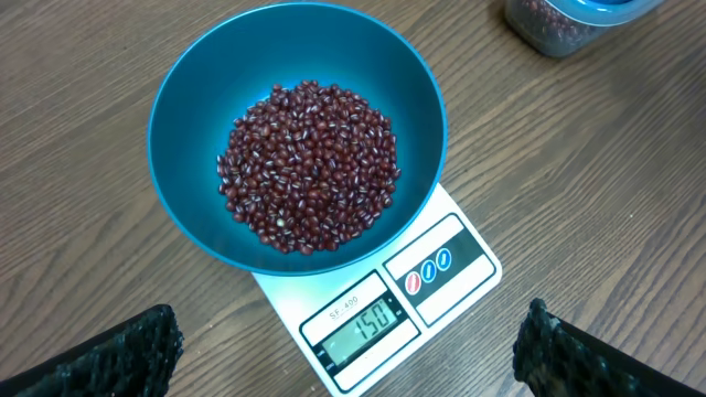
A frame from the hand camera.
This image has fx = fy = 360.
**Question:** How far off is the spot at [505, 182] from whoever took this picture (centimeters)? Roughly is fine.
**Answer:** 30 cm

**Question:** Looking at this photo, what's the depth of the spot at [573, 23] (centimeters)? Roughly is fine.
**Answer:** 28 cm

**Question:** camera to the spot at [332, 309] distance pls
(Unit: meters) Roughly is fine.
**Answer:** 0.25 m

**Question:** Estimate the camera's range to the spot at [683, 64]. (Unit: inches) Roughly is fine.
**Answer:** 13 in

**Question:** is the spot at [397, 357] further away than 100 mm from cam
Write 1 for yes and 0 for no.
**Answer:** 1

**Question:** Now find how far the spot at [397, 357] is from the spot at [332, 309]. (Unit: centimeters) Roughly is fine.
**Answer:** 6 cm

